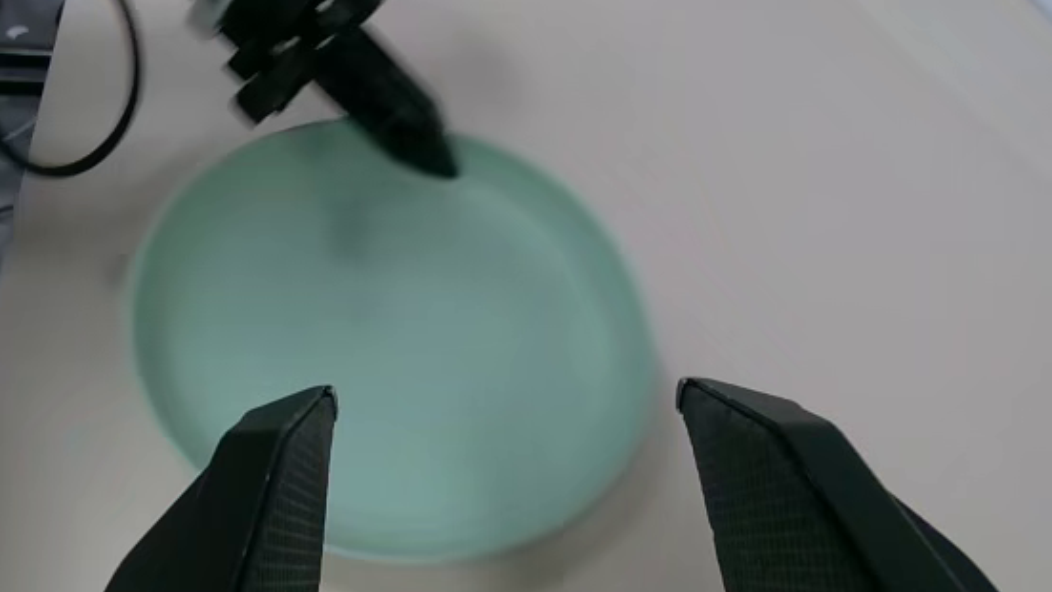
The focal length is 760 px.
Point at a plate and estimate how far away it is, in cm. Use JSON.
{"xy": [405, 348], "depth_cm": 28.3}
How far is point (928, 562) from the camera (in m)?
0.064
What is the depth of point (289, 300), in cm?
28.7
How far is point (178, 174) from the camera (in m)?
0.317
